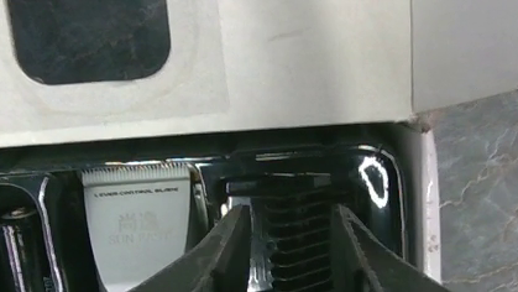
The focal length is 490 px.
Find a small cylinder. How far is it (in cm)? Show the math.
Location: (29, 281)
Edges: (4, 258), (46, 252)
Size in pixels = √((46 - 4)² + (258 - 252)²) = 42 px
Physical size ≈ 1.4 cm
Depth = focal length · physical size / size in pixels = 490 · 1.4 / 42 = 16.3 cm
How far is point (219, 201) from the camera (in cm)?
15.9
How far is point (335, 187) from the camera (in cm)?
15.5
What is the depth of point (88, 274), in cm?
16.8
